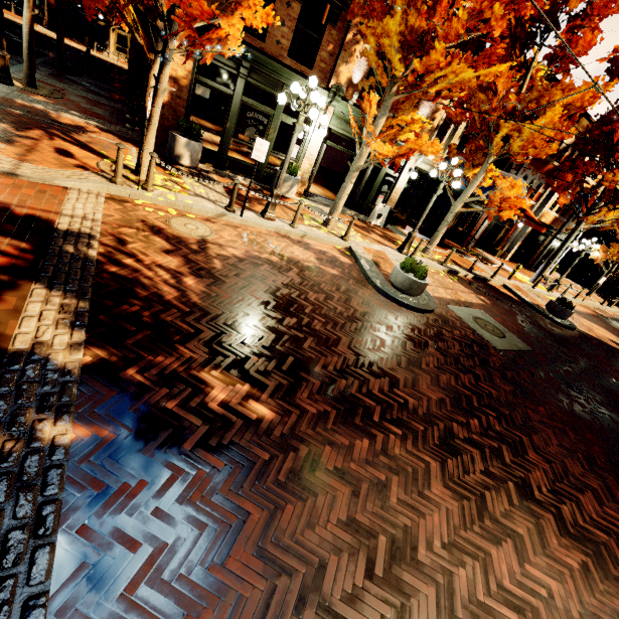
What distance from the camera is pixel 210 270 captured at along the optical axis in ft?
20.0

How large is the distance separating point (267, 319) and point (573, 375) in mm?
9210

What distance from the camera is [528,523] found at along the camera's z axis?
394 centimetres

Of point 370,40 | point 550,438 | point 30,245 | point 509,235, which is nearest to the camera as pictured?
point 30,245

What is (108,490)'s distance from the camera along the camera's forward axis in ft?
8.45

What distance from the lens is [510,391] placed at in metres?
6.78

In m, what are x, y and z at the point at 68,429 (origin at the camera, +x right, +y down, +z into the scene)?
(-2.10, 1.05, 2.83)

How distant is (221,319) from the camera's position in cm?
498

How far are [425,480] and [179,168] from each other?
1076 centimetres

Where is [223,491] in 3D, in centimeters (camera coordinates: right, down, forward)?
(-77, 164, 289)

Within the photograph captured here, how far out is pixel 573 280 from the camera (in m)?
34.6

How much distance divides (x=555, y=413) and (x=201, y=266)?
7.85m

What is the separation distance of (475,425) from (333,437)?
2814mm

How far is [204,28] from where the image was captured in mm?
9390

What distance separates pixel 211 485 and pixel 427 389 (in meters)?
3.99

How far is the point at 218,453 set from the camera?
10.4ft

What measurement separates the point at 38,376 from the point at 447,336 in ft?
25.2

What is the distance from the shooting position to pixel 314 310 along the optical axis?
6367 mm

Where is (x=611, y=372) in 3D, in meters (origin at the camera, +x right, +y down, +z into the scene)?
(10.37, 2.18, 10.88)

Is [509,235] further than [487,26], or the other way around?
[509,235]

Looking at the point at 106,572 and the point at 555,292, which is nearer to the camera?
the point at 106,572

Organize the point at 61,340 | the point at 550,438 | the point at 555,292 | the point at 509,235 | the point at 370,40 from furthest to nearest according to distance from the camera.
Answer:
the point at 509,235, the point at 555,292, the point at 370,40, the point at 550,438, the point at 61,340

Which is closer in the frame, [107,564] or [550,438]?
[107,564]
